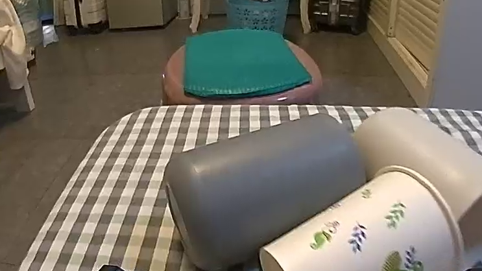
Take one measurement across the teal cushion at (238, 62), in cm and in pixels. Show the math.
Physical size: about 18.5 cm
Edge pixels: (185, 63), (299, 61)
Apparent size = sqrt((299 - 185)^2 + (63 - 61)^2) = 114 px
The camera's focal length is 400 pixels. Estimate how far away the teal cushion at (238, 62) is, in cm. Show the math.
Distance = focal length * physical size / apparent size = 400 * 18.5 / 114 = 64.9 cm
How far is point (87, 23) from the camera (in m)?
2.390
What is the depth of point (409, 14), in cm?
170.2
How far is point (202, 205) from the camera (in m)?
0.191
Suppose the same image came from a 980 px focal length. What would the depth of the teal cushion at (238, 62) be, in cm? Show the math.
Distance = focal length * physical size / apparent size = 980 * 18.5 / 114 = 159.0 cm
